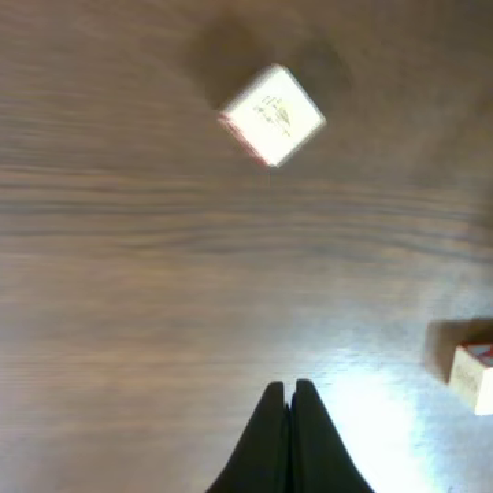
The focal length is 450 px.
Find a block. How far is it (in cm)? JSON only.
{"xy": [273, 118], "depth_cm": 18.6}
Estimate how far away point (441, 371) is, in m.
0.285
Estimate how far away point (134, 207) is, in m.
0.209
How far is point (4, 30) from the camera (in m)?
0.178
